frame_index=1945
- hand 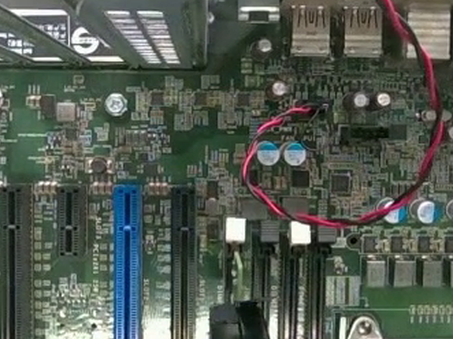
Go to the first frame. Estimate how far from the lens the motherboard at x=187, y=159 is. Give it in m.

0.199

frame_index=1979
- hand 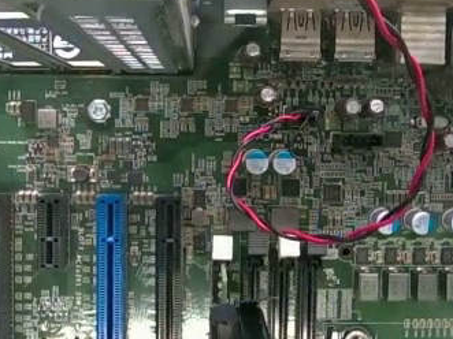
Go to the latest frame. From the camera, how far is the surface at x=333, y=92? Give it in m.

0.192

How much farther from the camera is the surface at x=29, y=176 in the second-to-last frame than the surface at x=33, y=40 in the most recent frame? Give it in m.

0.062

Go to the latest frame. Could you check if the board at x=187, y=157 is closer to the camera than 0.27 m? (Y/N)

Y

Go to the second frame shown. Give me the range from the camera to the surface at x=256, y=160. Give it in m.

0.184

